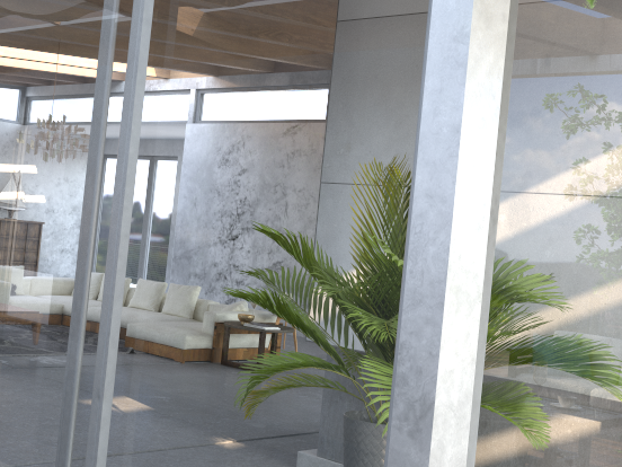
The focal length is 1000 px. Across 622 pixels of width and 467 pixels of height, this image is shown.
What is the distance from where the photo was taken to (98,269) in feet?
13.7

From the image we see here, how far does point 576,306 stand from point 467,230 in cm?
90

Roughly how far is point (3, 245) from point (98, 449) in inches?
46.3

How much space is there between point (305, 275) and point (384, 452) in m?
0.67

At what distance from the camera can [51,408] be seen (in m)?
4.32

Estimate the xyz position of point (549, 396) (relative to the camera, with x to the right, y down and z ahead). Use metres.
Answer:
(0.86, 0.58, 3.67)

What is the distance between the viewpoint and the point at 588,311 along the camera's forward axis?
385 cm

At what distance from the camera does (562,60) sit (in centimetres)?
357

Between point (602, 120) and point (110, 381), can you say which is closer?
point (602, 120)

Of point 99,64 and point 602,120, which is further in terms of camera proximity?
point 99,64

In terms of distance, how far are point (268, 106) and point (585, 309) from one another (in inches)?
55.6

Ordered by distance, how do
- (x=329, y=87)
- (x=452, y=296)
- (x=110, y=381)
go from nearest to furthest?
(x=452, y=296), (x=329, y=87), (x=110, y=381)

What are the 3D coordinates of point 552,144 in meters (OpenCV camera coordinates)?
(0.85, -0.31, 3.56)

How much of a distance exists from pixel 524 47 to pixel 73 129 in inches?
79.7

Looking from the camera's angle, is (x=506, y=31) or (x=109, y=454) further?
(x=109, y=454)

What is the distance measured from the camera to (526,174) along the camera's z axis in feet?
11.3

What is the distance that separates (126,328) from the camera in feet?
13.6

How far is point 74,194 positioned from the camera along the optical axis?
4.32 m

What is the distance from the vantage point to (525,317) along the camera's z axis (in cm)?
350

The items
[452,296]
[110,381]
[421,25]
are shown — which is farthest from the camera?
[110,381]

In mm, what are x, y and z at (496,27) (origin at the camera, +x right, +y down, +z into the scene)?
(575, -640, 3130)

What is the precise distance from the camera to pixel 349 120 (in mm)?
3434

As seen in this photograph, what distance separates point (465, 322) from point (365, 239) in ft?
1.49
